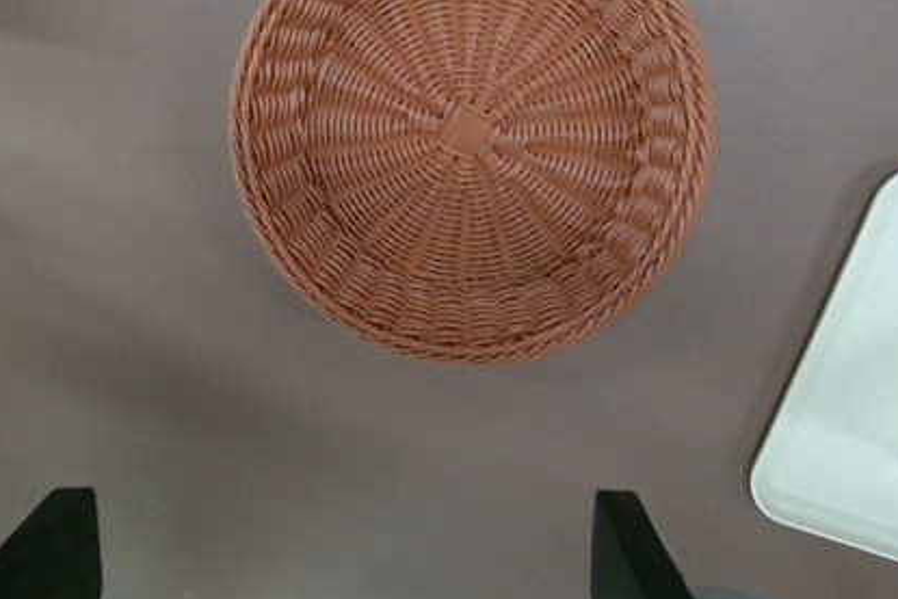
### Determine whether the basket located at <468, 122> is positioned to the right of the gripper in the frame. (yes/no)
yes

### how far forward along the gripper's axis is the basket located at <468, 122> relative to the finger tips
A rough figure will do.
about 40 cm

